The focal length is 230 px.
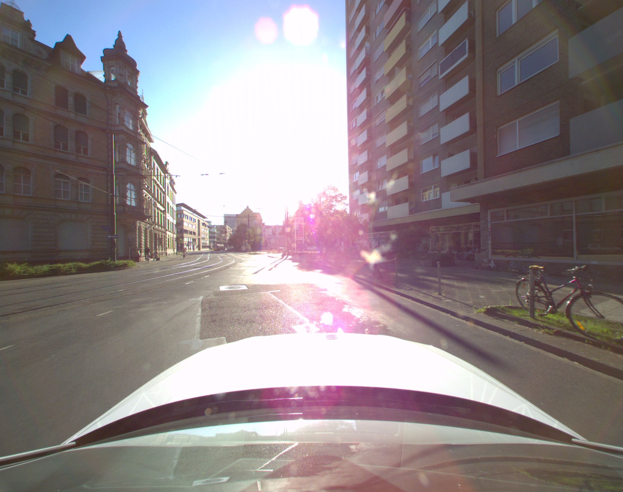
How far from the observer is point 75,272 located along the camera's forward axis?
16.2 m

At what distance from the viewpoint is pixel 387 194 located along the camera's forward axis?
26.8m

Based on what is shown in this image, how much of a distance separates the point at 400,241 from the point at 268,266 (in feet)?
34.4

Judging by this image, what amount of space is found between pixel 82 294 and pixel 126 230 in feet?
69.5

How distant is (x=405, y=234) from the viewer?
17225 mm

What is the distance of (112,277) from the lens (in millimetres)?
12927

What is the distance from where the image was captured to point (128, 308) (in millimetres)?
5741

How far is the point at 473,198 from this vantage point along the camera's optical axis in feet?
35.9

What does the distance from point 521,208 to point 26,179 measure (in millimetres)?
33875

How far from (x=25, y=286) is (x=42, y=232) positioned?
1432 cm

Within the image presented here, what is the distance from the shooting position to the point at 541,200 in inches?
375

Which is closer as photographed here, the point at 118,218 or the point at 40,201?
the point at 40,201

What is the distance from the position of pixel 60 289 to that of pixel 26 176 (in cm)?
1843

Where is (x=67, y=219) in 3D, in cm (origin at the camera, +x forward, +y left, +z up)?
(2062, 2199, 216)

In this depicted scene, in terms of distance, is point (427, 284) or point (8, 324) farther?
point (427, 284)

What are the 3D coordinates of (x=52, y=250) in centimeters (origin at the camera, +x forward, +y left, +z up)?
(1971, 2224, -53)

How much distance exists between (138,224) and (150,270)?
14353mm

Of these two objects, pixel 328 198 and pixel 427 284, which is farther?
pixel 328 198

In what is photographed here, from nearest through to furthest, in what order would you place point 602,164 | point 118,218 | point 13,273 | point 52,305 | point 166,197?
point 52,305
point 602,164
point 13,273
point 118,218
point 166,197

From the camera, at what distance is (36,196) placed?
1903cm

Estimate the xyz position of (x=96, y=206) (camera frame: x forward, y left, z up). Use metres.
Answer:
(22.14, 20.85, 3.58)

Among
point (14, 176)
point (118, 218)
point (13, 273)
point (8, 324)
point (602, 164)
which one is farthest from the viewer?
point (118, 218)

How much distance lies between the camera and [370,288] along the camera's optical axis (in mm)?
8481
